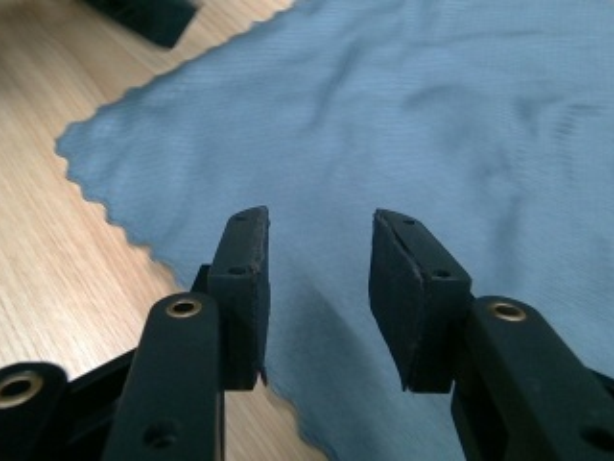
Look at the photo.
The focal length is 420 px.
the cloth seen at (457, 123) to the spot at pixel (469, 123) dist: 0.2 in
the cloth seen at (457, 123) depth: 6.6 in
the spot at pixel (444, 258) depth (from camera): 3.0 in
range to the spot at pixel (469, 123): 6.6 in
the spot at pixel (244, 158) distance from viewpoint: 6.2 in
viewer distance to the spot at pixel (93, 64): 7.3 in
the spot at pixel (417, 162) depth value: 6.2 in
